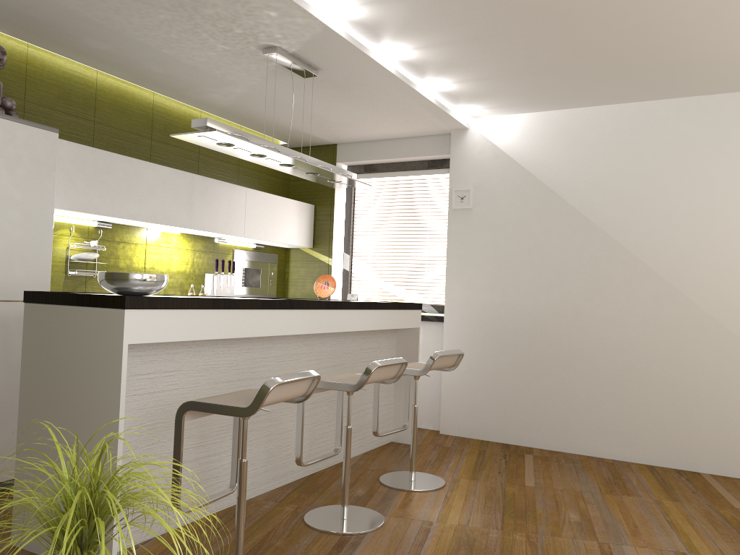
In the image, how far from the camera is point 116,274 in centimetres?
288

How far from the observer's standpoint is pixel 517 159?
5.37m

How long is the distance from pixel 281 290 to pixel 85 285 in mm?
2302

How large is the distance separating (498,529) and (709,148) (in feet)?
10.5

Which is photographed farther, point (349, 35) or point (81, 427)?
point (349, 35)

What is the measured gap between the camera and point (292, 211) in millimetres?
6103

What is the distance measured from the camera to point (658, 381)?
478 centimetres

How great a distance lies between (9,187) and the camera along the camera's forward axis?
11.6 feet

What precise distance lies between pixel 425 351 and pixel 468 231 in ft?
3.79

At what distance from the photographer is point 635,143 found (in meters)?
4.93

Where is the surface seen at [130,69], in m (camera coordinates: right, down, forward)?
(-1.65, -1.43, 4.41)

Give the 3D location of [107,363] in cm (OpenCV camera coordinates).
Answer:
(-107, 35, 262)

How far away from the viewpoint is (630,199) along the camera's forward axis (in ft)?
16.2

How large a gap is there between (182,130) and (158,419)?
9.84 feet

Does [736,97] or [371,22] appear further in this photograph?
[736,97]

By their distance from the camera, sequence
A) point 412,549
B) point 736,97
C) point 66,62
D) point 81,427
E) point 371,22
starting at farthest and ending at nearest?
point 736,97
point 66,62
point 371,22
point 412,549
point 81,427

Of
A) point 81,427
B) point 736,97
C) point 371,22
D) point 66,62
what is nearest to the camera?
point 81,427

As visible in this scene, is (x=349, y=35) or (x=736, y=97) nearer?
(x=349, y=35)

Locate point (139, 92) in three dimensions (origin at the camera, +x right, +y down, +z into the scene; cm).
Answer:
(-176, -141, 489)

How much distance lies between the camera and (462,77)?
15.0ft

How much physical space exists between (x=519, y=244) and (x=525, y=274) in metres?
0.25

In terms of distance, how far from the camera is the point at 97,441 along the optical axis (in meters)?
2.62

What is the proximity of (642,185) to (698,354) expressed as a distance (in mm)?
1322
